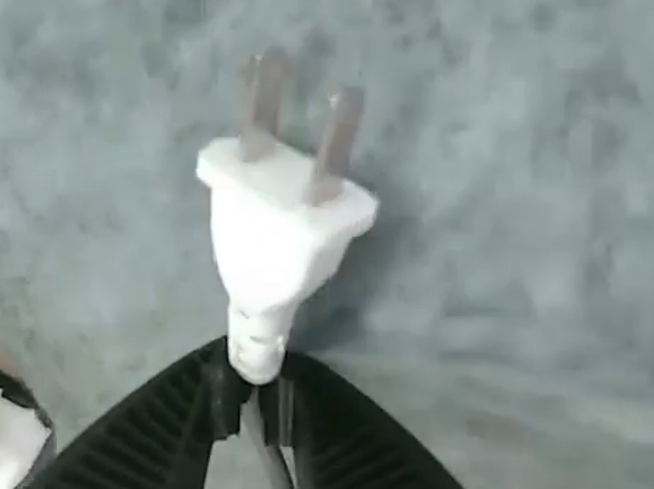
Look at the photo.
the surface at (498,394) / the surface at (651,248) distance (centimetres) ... 3.7
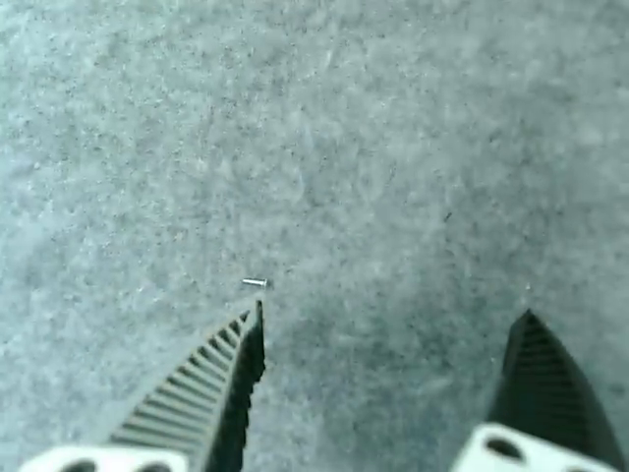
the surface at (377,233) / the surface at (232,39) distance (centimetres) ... 10.1
